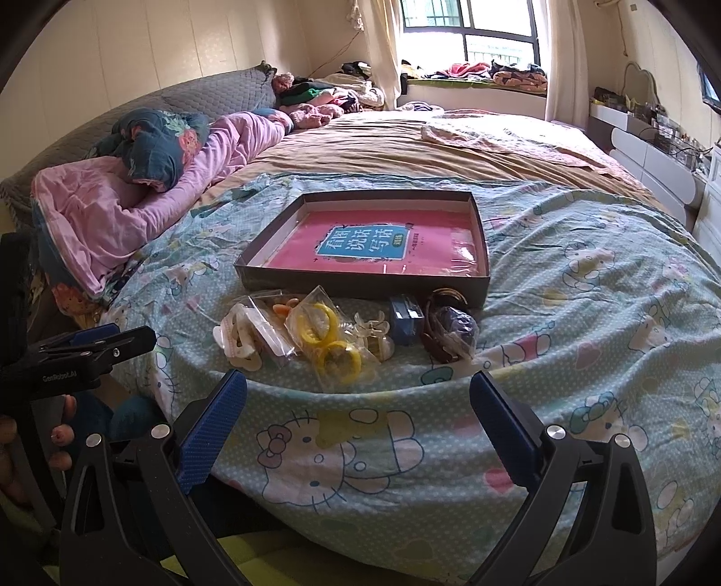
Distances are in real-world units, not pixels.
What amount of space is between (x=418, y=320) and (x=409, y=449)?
107mm

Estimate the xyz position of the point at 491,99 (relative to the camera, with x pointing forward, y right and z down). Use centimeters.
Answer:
(193.9, 129.6, -191.5)

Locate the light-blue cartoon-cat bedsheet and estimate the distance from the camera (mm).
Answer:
(586,316), 222 mm

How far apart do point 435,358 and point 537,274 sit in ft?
0.591

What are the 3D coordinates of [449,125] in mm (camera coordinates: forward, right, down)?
(967, 388, -729)

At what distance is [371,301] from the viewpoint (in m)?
0.300

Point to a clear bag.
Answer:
[451,334]

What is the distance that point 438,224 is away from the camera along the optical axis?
0.399m

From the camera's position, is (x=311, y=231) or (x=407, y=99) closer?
(x=311, y=231)

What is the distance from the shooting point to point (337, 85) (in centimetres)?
187.6

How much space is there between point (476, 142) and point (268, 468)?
3.009 ft

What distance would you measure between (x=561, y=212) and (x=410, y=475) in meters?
0.472

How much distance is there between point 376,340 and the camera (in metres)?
0.236

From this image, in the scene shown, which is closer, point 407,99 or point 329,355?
point 329,355

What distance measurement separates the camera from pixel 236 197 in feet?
2.133

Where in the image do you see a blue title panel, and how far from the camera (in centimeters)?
(361, 246), 37.4 centimeters

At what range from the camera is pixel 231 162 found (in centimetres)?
90.2

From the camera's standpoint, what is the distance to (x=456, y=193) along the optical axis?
0.404 metres

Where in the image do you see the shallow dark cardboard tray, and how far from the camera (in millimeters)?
(361, 284), 286 millimeters

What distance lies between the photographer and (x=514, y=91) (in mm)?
1772

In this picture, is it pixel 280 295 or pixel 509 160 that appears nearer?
pixel 280 295
